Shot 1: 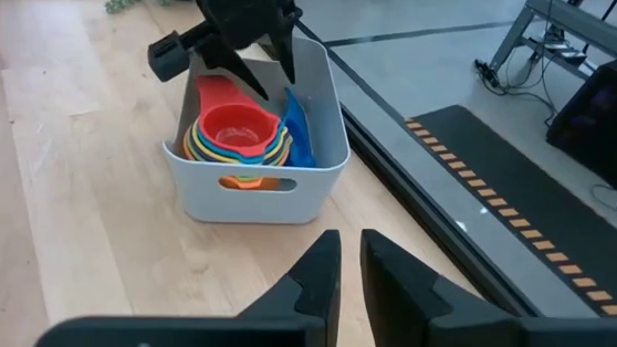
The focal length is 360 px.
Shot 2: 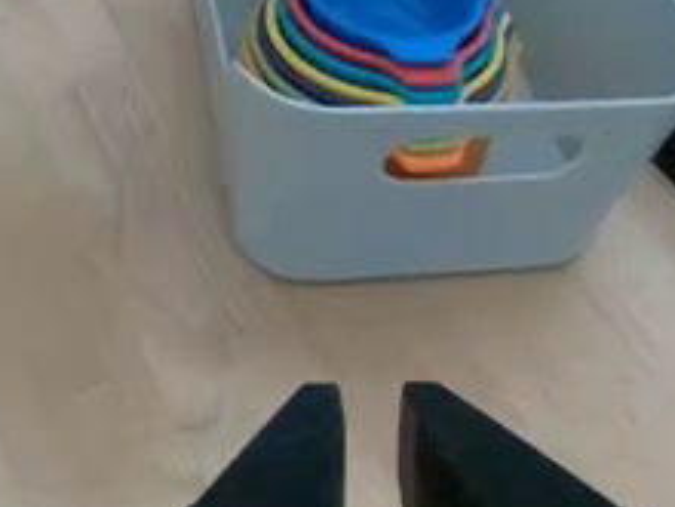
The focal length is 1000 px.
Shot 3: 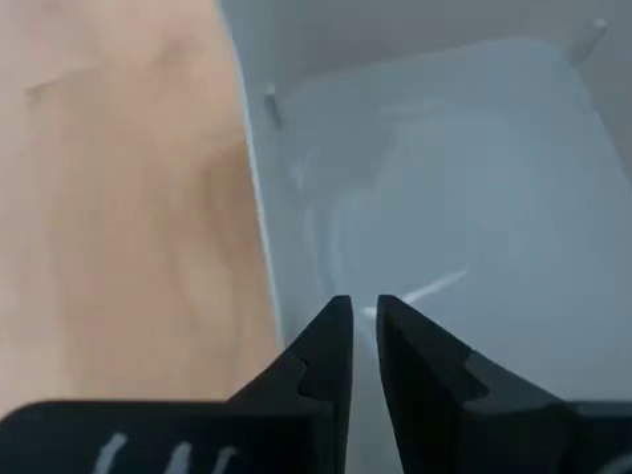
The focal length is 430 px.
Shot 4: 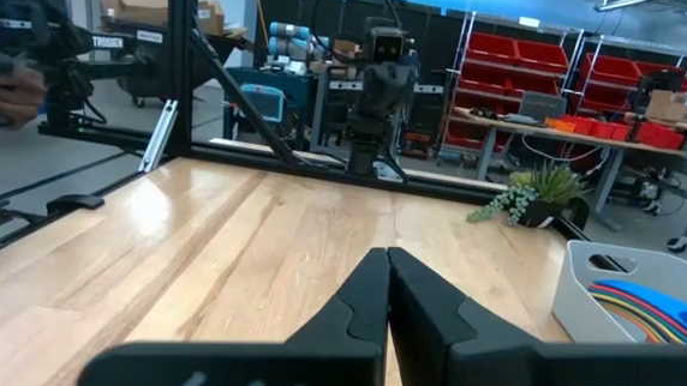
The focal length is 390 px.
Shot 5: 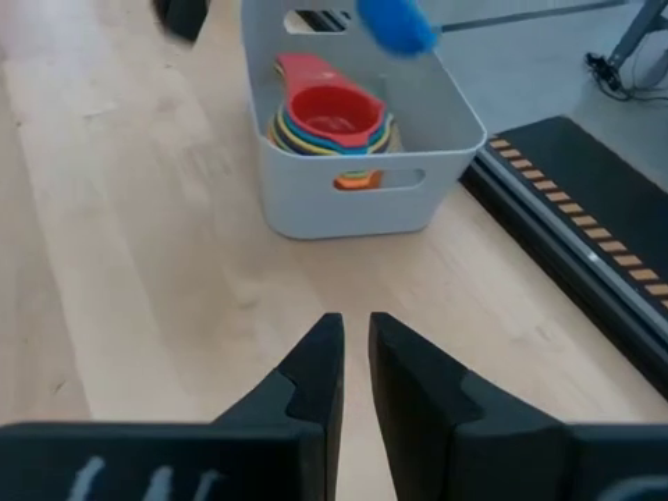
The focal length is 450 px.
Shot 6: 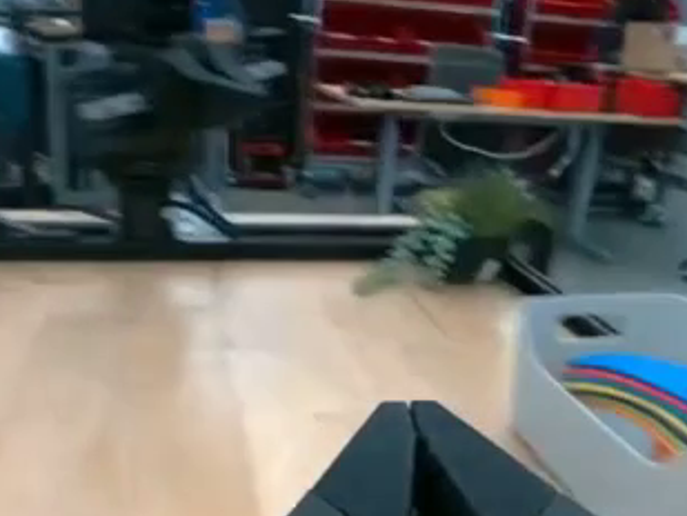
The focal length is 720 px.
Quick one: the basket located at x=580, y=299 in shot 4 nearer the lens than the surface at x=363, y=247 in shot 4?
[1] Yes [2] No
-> [1]
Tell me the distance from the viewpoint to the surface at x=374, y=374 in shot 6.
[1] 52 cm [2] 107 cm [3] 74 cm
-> [1]
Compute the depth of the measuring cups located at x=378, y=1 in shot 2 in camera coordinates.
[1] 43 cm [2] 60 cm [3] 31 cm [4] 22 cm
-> [3]
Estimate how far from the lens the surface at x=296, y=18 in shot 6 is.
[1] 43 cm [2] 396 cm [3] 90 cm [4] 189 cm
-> [2]
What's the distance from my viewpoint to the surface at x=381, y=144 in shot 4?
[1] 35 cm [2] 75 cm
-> [2]
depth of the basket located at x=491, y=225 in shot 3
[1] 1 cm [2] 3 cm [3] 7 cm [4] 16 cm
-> [4]
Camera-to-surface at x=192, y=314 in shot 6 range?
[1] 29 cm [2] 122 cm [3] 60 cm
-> [3]
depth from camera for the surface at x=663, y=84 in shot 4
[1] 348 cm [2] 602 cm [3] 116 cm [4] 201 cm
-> [1]
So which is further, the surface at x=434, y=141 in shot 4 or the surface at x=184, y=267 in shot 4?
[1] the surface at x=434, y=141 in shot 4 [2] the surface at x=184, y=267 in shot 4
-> [1]
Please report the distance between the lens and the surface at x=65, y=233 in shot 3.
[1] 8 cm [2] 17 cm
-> [2]
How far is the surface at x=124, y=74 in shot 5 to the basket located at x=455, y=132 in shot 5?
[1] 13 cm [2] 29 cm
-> [2]
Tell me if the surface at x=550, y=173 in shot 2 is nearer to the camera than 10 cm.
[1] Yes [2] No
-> [2]
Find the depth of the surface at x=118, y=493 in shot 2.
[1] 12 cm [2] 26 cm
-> [2]
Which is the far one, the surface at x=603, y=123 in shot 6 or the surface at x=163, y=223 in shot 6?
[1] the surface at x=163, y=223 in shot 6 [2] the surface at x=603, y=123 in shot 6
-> [2]
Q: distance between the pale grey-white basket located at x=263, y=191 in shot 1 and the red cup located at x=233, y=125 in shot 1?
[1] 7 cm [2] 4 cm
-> [1]
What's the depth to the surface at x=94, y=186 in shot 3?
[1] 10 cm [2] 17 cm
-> [2]
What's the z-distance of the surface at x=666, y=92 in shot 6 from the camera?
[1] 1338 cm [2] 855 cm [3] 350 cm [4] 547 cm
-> [3]
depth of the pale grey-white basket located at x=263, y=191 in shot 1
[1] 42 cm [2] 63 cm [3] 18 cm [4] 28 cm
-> [4]
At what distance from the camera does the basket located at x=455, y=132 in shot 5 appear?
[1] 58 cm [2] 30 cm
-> [2]
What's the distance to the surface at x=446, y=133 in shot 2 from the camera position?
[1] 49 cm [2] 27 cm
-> [2]
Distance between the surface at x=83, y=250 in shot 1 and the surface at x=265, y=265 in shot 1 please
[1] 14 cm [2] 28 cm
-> [1]
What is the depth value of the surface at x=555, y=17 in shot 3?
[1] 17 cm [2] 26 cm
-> [1]
